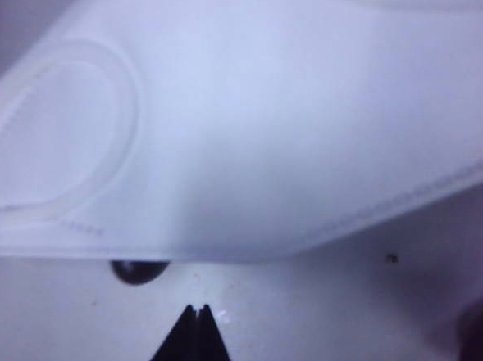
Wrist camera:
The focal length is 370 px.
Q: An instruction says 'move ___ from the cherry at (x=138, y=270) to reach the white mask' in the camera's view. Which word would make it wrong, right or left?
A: left
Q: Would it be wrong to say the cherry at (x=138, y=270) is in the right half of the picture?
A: yes
